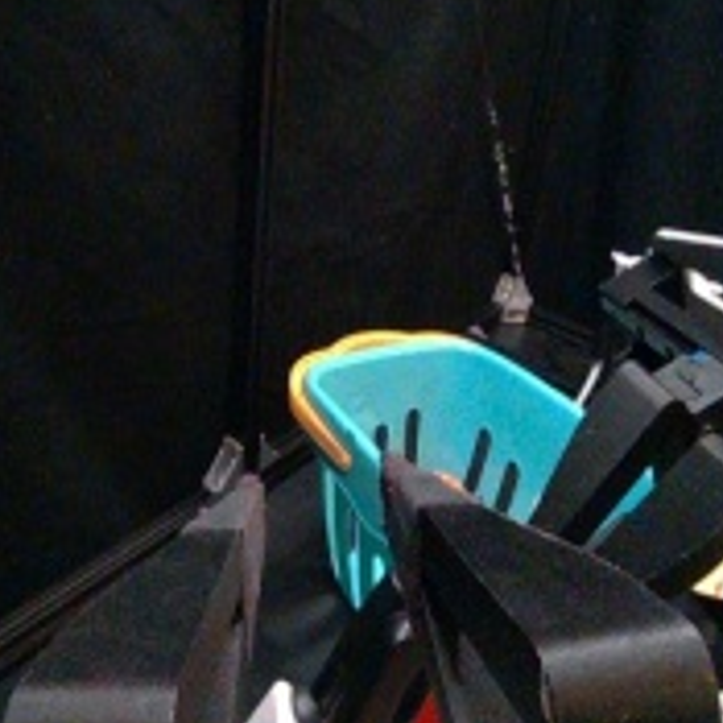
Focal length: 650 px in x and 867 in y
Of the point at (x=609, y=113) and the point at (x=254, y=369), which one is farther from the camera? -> the point at (x=609, y=113)
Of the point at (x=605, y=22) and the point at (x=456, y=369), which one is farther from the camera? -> the point at (x=605, y=22)
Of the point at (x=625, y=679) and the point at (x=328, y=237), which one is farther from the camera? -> the point at (x=328, y=237)
